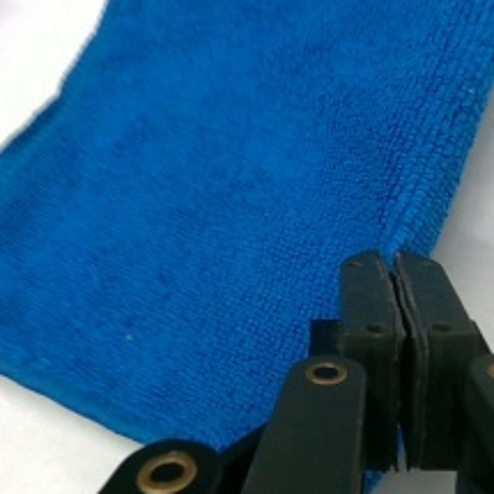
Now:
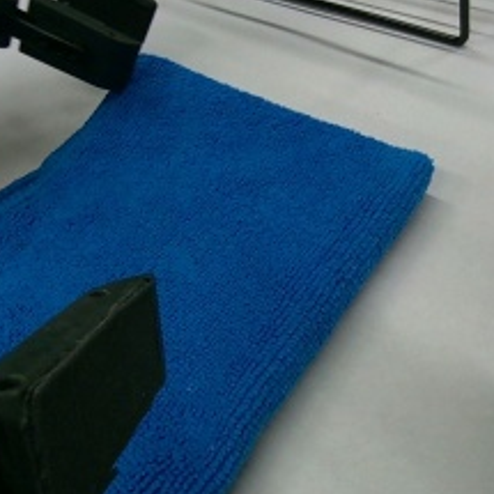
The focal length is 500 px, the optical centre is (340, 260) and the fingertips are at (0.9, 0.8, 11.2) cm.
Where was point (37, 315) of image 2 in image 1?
[124, 254]
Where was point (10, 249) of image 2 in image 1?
[61, 189]
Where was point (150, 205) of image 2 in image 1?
[208, 104]
